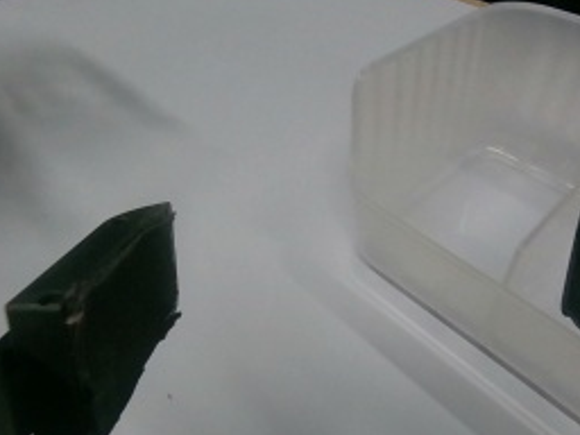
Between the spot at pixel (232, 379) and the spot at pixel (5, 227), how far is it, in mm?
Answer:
164 mm.
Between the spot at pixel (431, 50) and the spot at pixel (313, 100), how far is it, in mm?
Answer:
142 mm.
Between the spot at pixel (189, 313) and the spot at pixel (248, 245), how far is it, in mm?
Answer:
49 mm.
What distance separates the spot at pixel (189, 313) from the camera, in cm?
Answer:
23.5 cm.
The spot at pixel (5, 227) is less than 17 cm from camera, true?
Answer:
No.
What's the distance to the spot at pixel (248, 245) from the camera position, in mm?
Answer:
264 mm.
